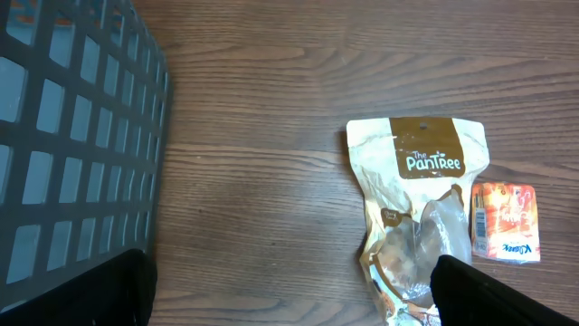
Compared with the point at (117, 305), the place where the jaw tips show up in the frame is higher.
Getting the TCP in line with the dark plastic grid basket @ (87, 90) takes 12.3 cm left and 3.5 cm up.
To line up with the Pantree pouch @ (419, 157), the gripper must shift right.
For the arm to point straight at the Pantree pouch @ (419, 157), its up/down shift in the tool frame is 4.6 cm down.
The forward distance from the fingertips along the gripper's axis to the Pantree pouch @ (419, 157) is 18.5 cm.
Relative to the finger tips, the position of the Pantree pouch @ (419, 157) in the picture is higher.
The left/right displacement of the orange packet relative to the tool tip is 21.3 cm right.
